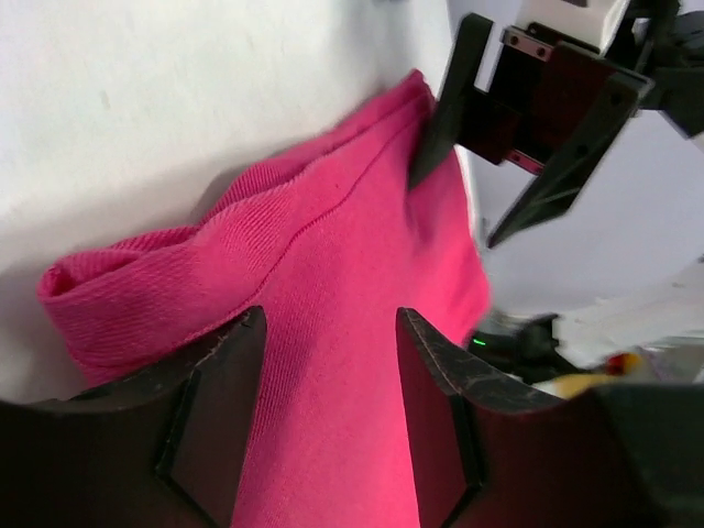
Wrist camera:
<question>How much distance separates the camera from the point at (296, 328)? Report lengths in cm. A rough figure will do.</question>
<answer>18</answer>
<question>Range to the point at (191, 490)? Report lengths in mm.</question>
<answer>87</answer>
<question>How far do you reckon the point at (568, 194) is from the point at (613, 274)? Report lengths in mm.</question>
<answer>677</answer>
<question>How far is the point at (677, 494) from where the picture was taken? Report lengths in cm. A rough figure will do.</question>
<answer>3</answer>
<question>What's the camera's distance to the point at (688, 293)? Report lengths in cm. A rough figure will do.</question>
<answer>47</answer>
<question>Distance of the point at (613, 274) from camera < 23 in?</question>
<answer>Nope</answer>
